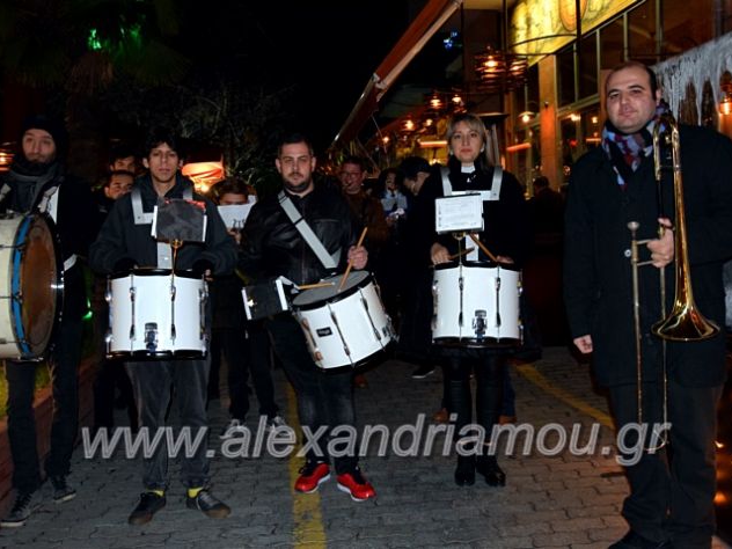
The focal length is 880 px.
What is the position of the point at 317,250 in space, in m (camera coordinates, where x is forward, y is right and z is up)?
(5.26, -0.29, 0.14)

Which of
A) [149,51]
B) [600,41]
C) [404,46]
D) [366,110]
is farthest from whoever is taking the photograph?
[600,41]

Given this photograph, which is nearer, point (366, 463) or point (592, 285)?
point (592, 285)

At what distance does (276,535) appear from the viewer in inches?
190

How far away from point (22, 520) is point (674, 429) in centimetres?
362

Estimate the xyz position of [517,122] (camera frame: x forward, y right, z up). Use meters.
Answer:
(21.48, 3.67, 3.70)

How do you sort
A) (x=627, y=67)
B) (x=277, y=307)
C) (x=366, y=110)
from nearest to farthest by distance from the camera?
(x=627, y=67), (x=277, y=307), (x=366, y=110)

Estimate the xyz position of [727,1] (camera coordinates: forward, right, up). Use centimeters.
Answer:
(1087, 446, 336)

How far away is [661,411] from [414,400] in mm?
4010

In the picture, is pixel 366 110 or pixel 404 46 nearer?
pixel 404 46

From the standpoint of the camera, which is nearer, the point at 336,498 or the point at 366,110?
the point at 336,498

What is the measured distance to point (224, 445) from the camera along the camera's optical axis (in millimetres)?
6687

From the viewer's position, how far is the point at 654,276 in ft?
13.0

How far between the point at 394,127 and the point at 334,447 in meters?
15.7

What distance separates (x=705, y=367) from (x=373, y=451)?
3.02m

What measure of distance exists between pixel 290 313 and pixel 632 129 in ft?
7.59

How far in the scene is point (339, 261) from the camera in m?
5.36

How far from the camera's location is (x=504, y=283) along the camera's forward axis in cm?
484

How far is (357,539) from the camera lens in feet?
15.5

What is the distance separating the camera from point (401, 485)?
5.57 metres

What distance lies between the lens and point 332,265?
5.31m

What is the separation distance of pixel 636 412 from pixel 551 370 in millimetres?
4959

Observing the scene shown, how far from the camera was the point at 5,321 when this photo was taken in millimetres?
4657
